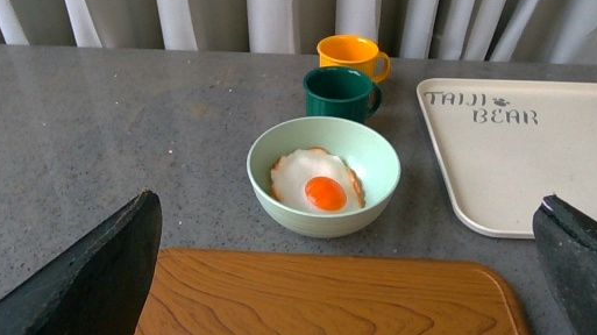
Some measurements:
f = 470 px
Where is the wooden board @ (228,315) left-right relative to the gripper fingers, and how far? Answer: 5.8 centimeters to the left
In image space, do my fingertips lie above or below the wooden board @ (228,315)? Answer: above
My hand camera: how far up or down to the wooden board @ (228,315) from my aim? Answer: 20.9 centimeters down
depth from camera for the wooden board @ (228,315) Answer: 31.4 centimeters
